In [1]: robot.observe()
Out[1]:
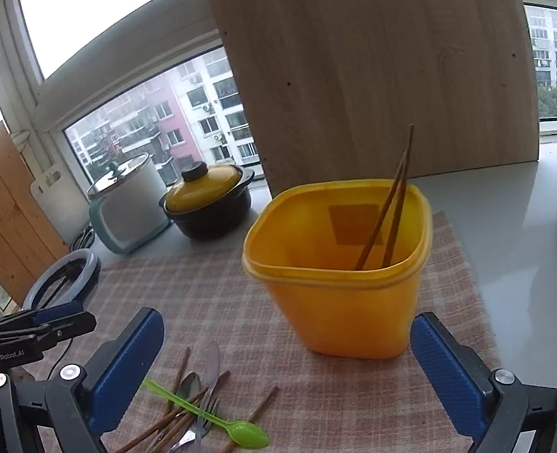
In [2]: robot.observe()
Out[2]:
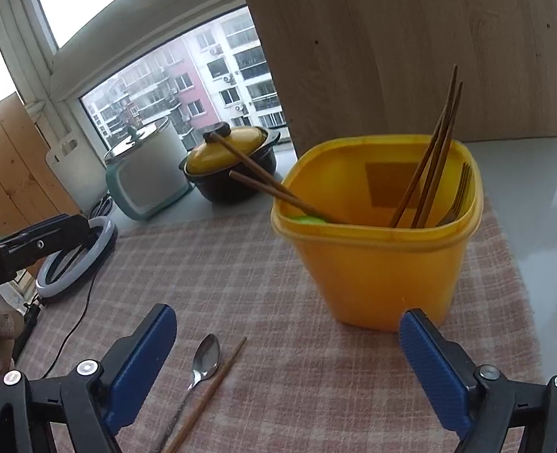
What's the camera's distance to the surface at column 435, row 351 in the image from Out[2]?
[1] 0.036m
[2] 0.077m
2
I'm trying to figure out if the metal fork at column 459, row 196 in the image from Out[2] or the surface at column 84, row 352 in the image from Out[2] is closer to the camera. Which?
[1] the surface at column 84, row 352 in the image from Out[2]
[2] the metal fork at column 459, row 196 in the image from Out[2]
2
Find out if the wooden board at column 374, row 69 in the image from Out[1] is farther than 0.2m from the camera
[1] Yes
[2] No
1
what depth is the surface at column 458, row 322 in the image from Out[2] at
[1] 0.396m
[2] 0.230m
2
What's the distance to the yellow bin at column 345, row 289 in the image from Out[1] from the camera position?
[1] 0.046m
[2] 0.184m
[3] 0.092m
2
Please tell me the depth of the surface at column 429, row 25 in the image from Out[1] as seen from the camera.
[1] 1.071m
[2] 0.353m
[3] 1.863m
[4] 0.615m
2
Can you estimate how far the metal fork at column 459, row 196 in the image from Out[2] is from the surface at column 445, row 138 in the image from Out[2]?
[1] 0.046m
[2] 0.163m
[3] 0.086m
1
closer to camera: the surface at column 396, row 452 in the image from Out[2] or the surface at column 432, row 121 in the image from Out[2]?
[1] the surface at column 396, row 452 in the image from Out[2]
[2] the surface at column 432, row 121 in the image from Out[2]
1
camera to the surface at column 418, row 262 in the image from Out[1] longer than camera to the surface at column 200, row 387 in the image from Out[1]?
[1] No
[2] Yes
1
